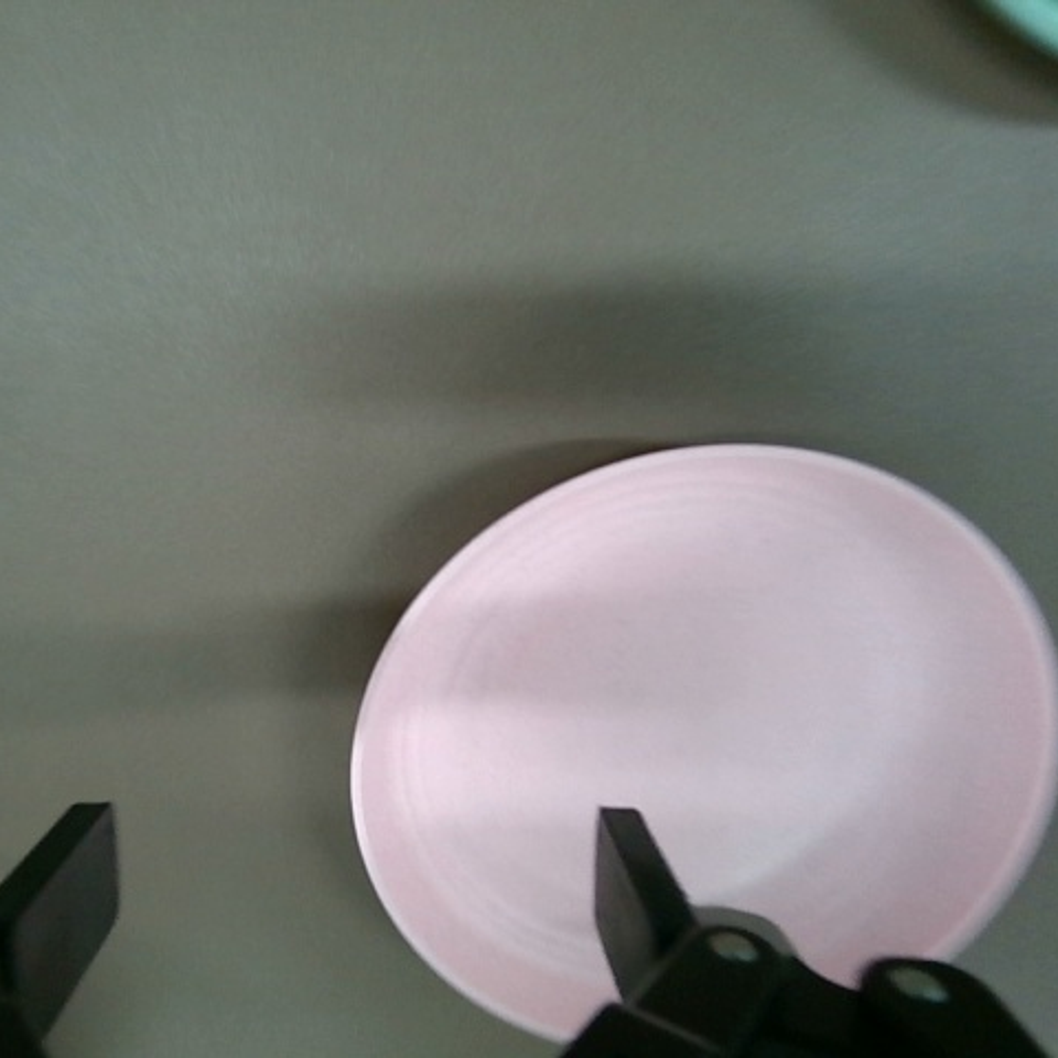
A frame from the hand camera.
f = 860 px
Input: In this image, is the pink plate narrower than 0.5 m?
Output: Yes
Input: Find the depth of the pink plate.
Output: 0.255 m
